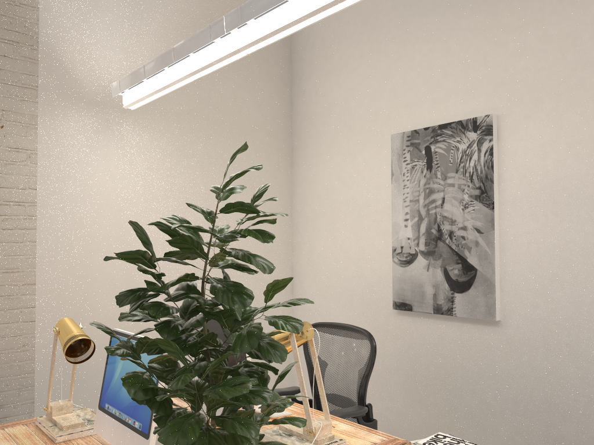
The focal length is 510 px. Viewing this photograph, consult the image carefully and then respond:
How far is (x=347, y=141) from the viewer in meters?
3.86

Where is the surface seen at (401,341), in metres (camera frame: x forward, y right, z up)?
(3.45, 0.70, -0.75)

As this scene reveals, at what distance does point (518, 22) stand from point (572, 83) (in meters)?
0.50

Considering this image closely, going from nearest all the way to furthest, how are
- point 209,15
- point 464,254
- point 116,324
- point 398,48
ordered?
point 464,254 < point 116,324 < point 398,48 < point 209,15

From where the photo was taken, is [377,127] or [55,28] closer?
[55,28]

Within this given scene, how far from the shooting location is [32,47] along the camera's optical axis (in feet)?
9.89

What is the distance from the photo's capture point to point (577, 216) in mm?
2640

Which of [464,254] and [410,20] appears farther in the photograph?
[410,20]

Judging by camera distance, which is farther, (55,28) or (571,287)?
(55,28)

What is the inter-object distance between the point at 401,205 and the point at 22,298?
2.38m

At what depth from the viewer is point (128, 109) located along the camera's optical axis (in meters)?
3.39

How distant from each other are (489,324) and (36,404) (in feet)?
8.75

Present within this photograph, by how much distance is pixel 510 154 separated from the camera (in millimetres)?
2913

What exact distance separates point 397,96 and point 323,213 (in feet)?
3.46

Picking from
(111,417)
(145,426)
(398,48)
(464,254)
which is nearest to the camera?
(145,426)

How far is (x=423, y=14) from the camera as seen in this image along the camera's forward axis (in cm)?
337

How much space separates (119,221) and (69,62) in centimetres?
102

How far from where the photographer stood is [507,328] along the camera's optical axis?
9.53ft

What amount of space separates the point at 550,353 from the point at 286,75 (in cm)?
290

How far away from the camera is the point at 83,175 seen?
3188 millimetres

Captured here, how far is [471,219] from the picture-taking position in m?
3.03

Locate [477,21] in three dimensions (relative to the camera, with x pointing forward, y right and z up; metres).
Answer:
(3.08, 1.08, 1.26)

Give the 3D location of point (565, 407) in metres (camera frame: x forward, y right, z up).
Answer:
(2.67, 1.39, -0.92)
